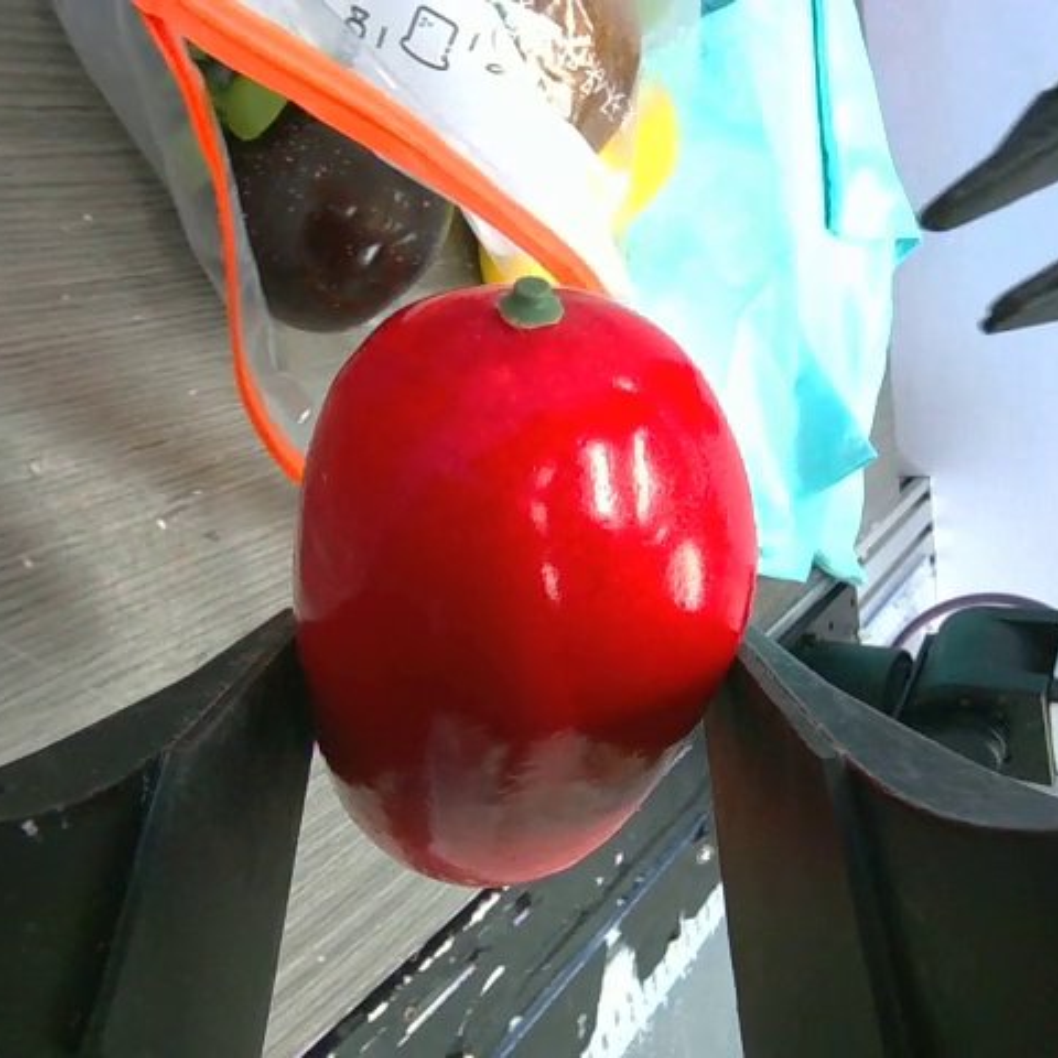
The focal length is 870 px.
Does the red fake fruit measure wider than 25 mm across? True or false?
Answer:
True
How much distance separates the camera from the red fake fruit? No need to be exact.
Answer:
Around 89 mm
How far do you reckon the red fake fruit @ (527, 534) is from the red-orange zip strip @ (230, 31)? No need to be exact.
Answer:
Around 85 mm
